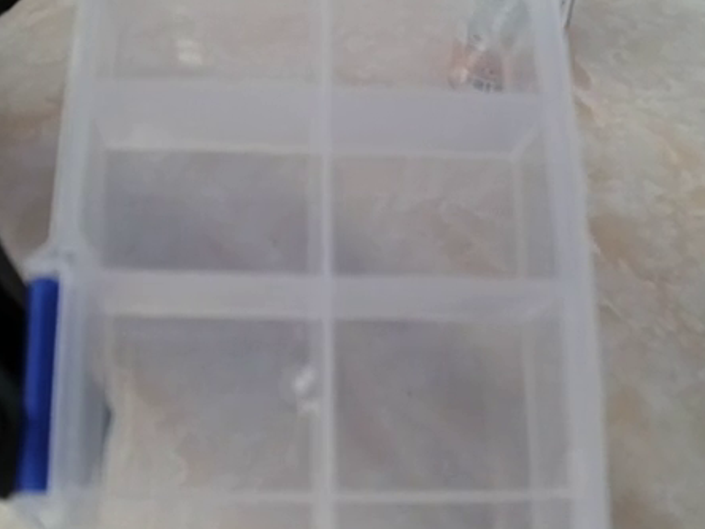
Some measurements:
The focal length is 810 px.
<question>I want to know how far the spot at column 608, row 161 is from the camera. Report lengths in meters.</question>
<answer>Its depth is about 0.371 m.</answer>
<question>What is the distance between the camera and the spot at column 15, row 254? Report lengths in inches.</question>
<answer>Approximately 13.3 in.</answer>
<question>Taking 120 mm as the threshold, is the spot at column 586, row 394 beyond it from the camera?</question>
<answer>No.</answer>
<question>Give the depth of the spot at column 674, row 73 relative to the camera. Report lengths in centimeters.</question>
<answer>It's 40.9 cm away.</answer>
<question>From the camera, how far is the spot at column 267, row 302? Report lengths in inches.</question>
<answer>The spot at column 267, row 302 sits about 3.7 in away.</answer>
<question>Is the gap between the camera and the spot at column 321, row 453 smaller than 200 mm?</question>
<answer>Yes.</answer>
